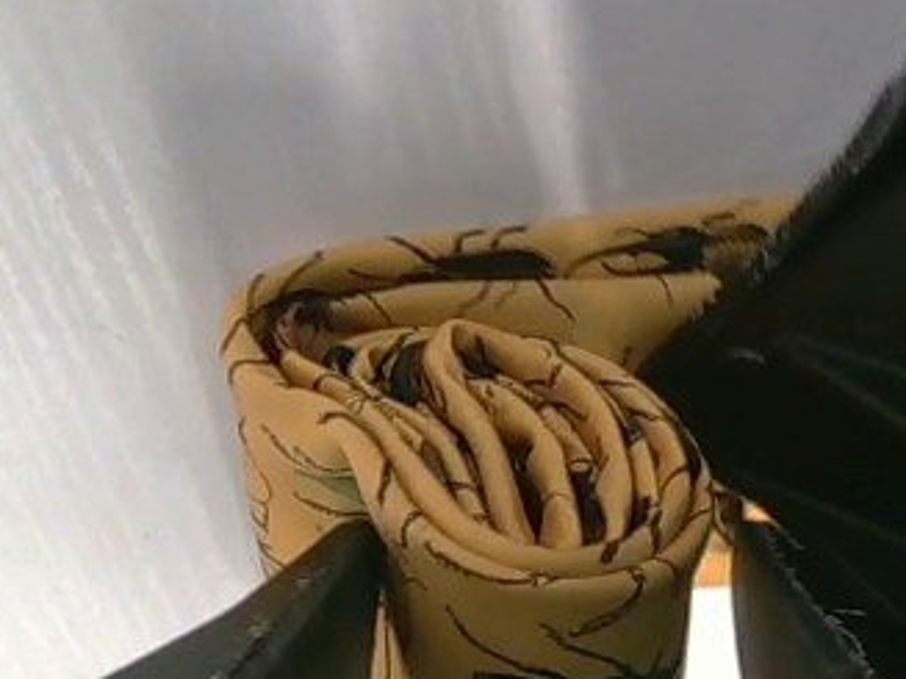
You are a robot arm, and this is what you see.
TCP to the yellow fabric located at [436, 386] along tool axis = 8 millimetres.
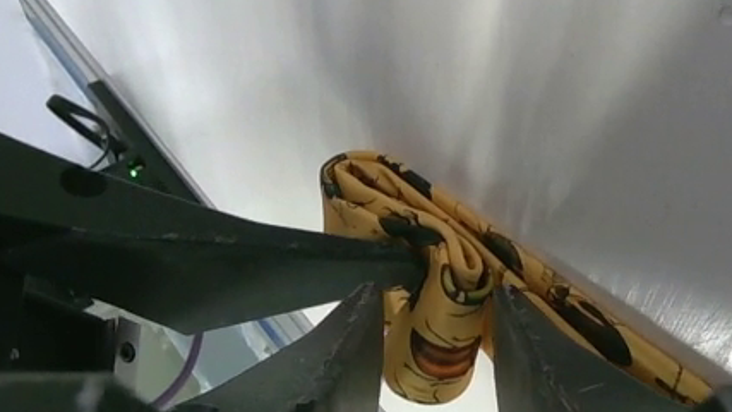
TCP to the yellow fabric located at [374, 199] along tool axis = 20 millimetres.
